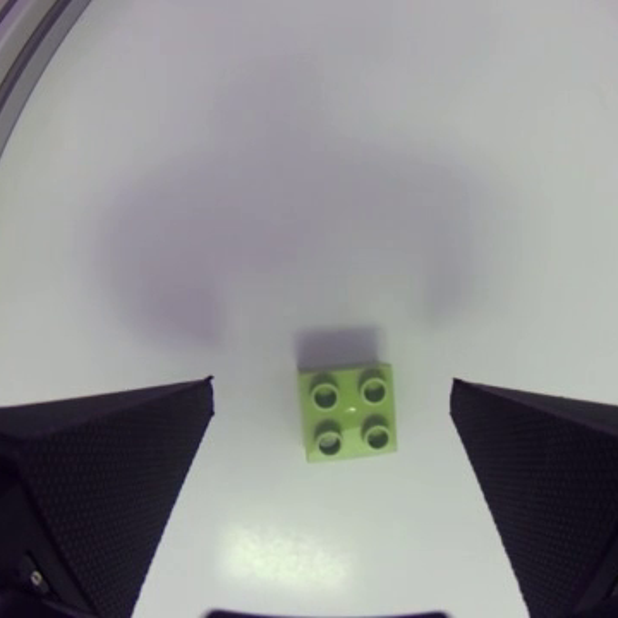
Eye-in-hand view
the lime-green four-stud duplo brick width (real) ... 0.03 metres.
